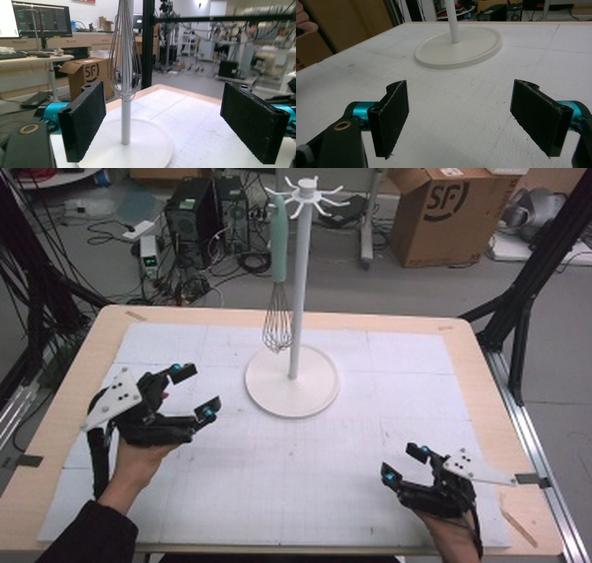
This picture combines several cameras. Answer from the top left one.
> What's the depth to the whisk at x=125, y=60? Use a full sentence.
The camera sees the whisk at x=125, y=60 at a depth of 11.4 in.
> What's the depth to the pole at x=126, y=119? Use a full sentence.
The camera sees the pole at x=126, y=119 at a depth of 13.0 in.
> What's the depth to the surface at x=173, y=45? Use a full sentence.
The camera sees the surface at x=173, y=45 at a depth of 156.9 in.
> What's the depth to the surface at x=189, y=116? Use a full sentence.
The camera sees the surface at x=189, y=116 at a depth of 19.6 in.
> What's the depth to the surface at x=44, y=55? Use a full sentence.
The camera sees the surface at x=44, y=55 at a depth of 53.6 in.
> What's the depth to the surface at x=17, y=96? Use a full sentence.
The camera sees the surface at x=17, y=96 at a depth of 82.3 in.
